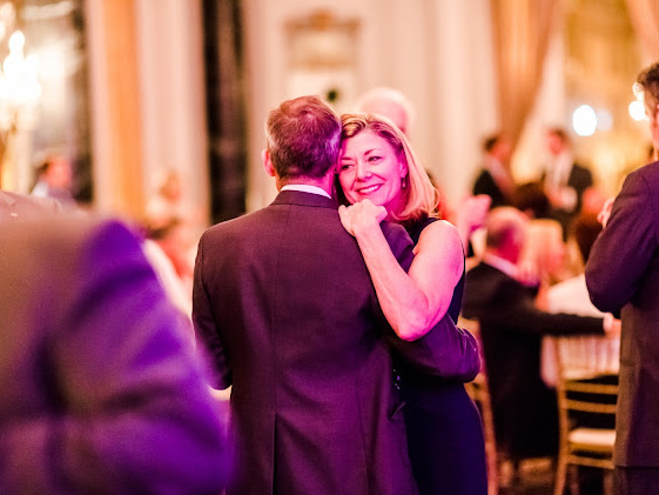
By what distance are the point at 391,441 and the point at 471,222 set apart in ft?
3.86

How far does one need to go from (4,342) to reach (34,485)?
0.14 meters

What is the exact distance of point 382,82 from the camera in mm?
10873

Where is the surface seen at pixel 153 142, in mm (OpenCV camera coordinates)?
(-1640, -973, 10096)

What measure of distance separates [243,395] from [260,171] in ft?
26.3

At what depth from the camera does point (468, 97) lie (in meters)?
10.5

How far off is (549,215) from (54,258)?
7432mm

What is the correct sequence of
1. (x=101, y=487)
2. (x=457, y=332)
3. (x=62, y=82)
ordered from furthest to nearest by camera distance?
(x=62, y=82) > (x=457, y=332) > (x=101, y=487)

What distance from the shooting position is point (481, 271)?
4.82 meters

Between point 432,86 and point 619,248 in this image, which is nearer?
point 619,248

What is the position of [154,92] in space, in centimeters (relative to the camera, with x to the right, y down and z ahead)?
(-164, -145, 1014)

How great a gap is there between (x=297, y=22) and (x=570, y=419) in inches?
274

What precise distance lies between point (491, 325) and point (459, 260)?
2354mm

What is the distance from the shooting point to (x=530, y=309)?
15.4ft

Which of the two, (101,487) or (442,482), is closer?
(101,487)

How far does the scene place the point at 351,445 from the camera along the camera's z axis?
237cm

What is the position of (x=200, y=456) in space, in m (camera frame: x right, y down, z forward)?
(-0.13, 0.21, 1.08)

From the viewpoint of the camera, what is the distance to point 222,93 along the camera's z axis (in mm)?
10335

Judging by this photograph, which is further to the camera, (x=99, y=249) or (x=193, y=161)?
(x=193, y=161)

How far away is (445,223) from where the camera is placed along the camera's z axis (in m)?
2.62

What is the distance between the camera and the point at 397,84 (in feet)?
35.5

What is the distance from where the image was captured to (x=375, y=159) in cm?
265

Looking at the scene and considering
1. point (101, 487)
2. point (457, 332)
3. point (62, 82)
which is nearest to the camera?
point (101, 487)
